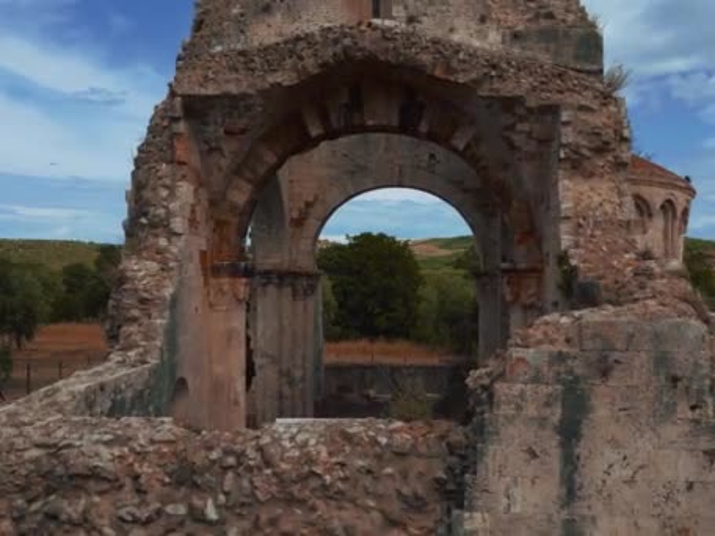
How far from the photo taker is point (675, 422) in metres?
4.98

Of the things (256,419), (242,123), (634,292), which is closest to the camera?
(634,292)

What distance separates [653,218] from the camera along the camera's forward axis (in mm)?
18625

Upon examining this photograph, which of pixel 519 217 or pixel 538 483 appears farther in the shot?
pixel 519 217

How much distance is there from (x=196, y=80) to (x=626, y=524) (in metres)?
5.67

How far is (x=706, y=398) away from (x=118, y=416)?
394cm

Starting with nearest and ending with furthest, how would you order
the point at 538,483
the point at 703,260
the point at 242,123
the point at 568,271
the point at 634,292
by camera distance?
the point at 538,483
the point at 634,292
the point at 568,271
the point at 242,123
the point at 703,260

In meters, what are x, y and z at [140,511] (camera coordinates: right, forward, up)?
(-1.15, 4.98, -1.30)

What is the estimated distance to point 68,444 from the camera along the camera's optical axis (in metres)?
5.09

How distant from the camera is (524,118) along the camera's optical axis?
8.61 m

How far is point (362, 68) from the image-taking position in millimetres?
8757

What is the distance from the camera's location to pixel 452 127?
956cm

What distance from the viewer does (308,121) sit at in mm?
9503

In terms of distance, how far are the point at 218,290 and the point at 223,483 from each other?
4661 millimetres

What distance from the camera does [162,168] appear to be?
8.56 meters

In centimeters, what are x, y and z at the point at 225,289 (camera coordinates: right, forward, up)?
(-136, 957, -22)

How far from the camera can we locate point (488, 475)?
5.00 m

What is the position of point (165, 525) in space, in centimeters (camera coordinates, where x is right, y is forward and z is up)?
(-102, 498, -137)

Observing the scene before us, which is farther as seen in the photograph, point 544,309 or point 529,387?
point 544,309

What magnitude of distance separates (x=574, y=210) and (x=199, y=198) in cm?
362

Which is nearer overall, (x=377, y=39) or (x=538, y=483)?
(x=538, y=483)

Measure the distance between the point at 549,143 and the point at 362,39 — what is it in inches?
78.9

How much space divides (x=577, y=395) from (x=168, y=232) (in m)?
4.40
